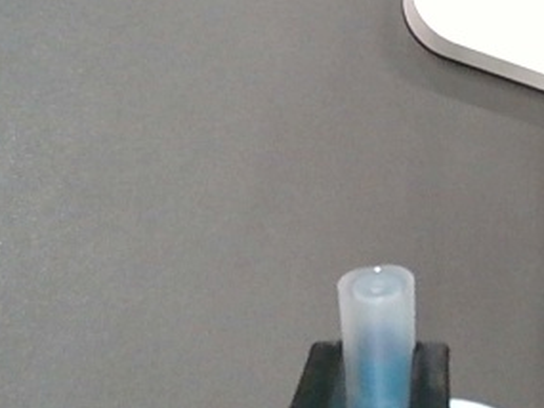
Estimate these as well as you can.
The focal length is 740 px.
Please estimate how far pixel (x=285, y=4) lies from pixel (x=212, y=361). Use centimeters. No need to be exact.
Roughly 17 cm.

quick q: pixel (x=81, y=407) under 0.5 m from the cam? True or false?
true

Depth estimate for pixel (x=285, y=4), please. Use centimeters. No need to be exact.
The camera is 36 cm from pixel (x=285, y=4).

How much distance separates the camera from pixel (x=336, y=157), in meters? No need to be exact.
Its depth is about 0.33 m.

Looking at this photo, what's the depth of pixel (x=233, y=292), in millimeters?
I'd say 307 mm.

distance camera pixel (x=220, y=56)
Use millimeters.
Around 340 mm.

